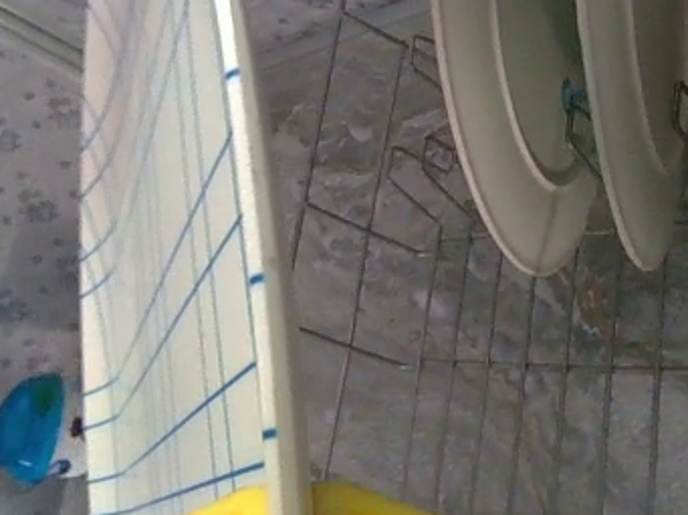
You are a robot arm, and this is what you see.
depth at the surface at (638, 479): 43 cm.
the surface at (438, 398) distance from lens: 53 cm.
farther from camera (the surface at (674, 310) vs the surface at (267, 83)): The surface at (267, 83).
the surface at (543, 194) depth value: 38 cm.
